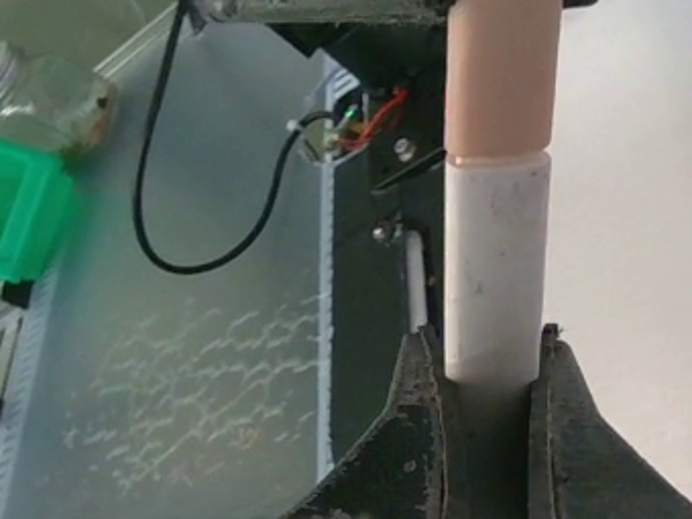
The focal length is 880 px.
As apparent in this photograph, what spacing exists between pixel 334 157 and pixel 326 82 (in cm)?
8.7

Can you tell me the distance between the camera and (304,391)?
0.53 metres

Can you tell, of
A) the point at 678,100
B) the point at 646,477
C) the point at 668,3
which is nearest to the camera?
the point at 646,477

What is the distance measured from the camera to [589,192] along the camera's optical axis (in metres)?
0.44

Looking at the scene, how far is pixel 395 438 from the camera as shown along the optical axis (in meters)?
0.10

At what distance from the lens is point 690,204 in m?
0.39

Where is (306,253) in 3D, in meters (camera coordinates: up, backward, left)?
(0.004, -0.591, 0.023)

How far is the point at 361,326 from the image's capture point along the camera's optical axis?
0.52m

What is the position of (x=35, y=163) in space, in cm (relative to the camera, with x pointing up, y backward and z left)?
(8.8, -86.8, 27.8)

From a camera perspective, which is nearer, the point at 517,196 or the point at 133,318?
the point at 517,196

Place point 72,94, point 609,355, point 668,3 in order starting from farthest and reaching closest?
point 72,94
point 668,3
point 609,355

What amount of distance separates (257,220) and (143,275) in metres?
0.13

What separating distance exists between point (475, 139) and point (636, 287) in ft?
1.06

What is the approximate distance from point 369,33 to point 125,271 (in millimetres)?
315

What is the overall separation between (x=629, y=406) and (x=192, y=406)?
324 millimetres

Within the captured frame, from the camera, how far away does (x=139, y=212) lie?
72.4 cm

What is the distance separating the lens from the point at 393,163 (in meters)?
0.56

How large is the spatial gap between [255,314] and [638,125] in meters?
0.28

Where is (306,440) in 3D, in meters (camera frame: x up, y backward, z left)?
(-0.102, -0.508, 0.020)

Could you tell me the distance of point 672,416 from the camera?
13.88 inches

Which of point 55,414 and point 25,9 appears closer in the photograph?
point 55,414

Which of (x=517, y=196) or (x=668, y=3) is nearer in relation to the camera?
(x=517, y=196)

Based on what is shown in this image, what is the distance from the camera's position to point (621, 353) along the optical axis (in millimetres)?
385
